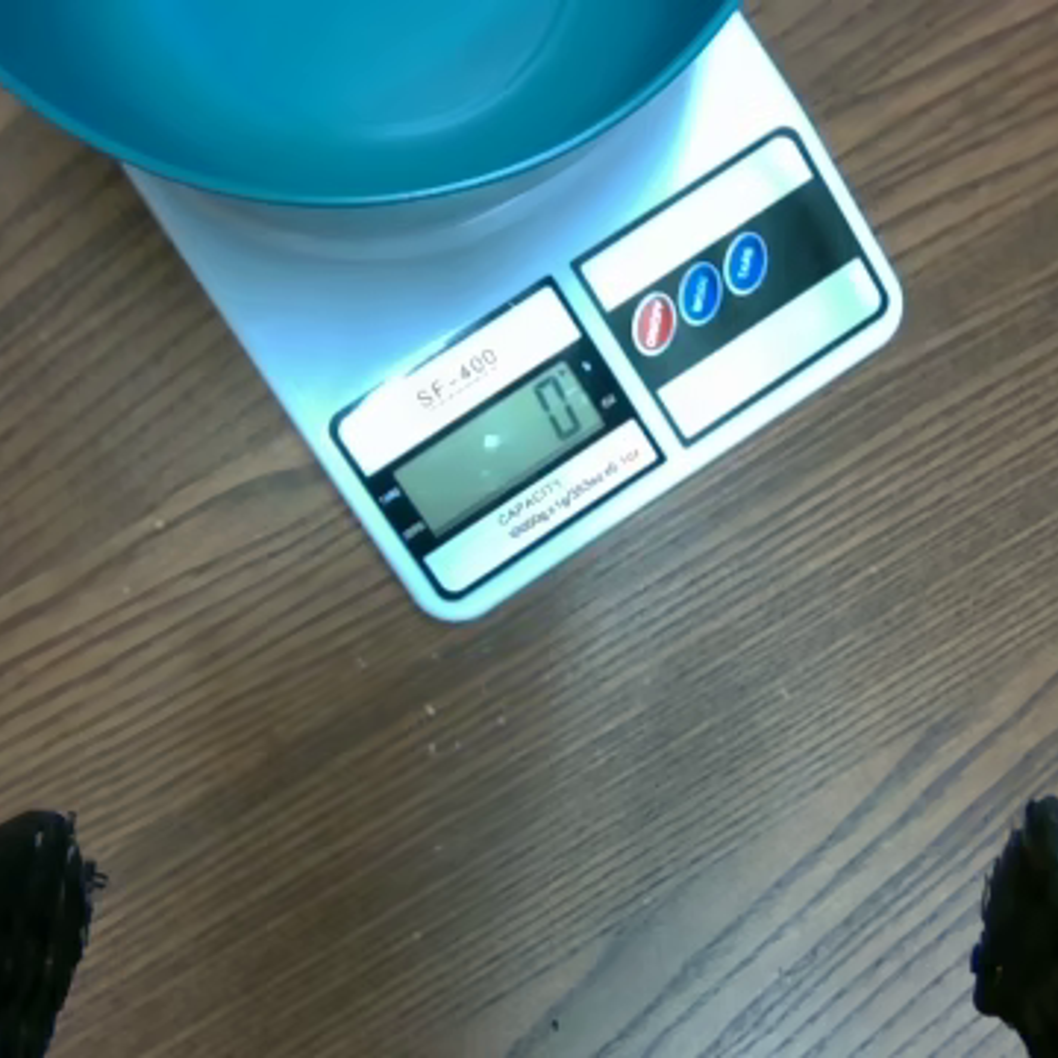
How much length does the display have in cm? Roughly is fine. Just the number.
5

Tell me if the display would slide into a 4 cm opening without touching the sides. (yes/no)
yes

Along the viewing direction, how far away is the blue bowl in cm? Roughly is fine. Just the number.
23

